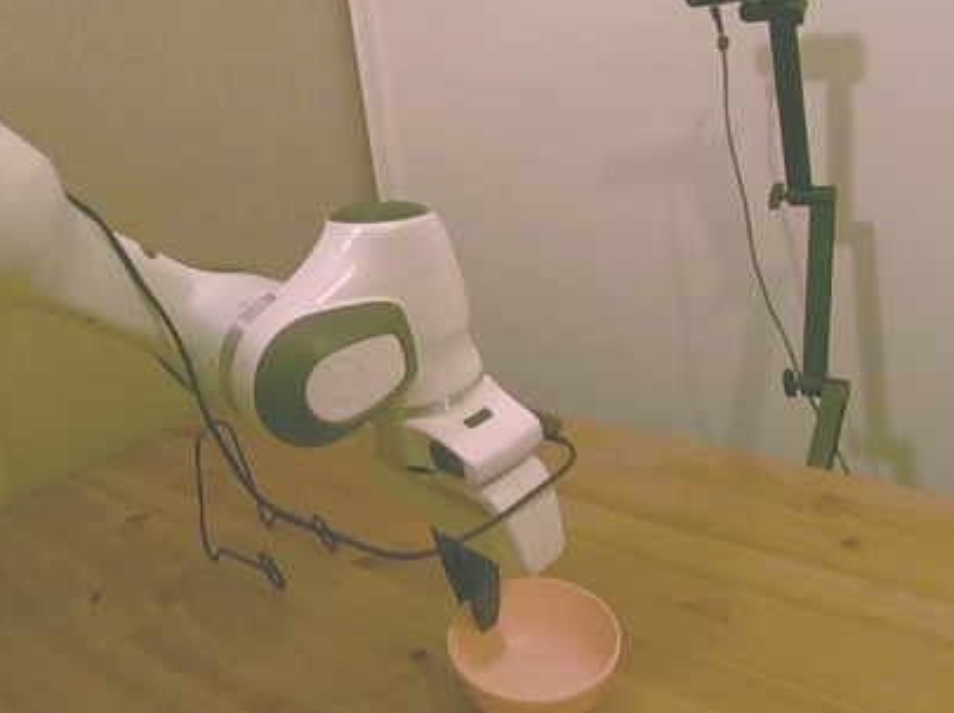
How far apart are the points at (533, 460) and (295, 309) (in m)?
0.192
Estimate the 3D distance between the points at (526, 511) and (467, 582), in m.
0.135
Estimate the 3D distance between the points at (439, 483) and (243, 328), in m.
0.197
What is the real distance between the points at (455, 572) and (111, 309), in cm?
33.0
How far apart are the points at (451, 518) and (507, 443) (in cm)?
10.3
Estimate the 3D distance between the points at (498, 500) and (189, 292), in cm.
24.8
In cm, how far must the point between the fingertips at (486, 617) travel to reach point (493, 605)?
2.0
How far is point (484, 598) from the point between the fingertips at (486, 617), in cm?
3.3
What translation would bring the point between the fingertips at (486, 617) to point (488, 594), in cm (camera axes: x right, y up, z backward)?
0.1, 2.6, 2.1
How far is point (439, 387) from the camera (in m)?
0.615
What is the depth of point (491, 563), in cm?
69.4
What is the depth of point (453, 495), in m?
0.653
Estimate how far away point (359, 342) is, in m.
0.553
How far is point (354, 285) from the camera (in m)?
0.572
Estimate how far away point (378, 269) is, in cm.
57.9
